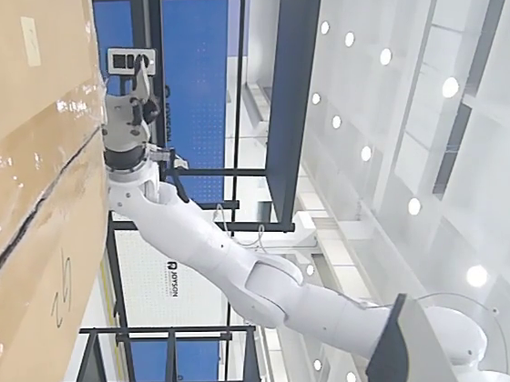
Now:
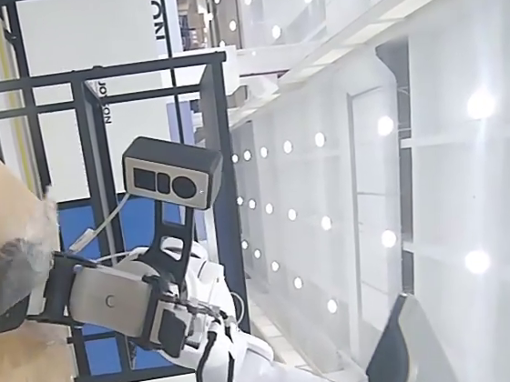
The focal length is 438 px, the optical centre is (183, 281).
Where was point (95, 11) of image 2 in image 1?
out of view
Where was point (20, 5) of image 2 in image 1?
out of view
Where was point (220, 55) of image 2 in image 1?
out of view
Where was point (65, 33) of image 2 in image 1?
out of view
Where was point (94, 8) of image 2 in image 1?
out of view
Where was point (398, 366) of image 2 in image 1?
on the gripper
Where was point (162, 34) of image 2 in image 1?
out of view
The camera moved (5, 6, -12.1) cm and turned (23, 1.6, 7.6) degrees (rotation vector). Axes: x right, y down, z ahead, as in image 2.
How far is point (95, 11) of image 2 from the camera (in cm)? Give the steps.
In image 1: out of view, so can't triangulate
Depth by eye ≈ 287.5 cm
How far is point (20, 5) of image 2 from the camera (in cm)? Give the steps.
In image 1: out of view, so can't triangulate
Depth by eye ≈ 282.6 cm
